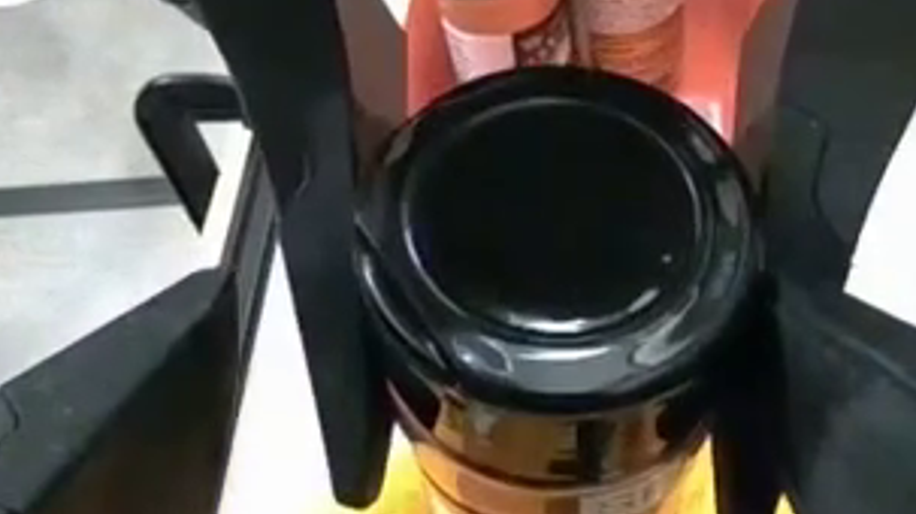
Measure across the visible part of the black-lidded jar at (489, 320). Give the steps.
True span ≈ 3.9 cm
Edge pixels: (361, 277), (711, 395)
Span in the image = √((711 - 361)² + (395 - 277)²) = 369 px
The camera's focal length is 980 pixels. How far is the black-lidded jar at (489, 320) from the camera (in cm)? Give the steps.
Depth = focal length × true span / span in the image = 980 × 3.9 / 369 = 10.4 cm
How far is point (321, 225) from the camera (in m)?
0.121
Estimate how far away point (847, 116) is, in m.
0.110
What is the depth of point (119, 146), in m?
1.860
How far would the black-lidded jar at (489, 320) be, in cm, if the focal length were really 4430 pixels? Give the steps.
Depth = focal length × true span / span in the image = 4430 × 3.9 / 369 = 46.8 cm
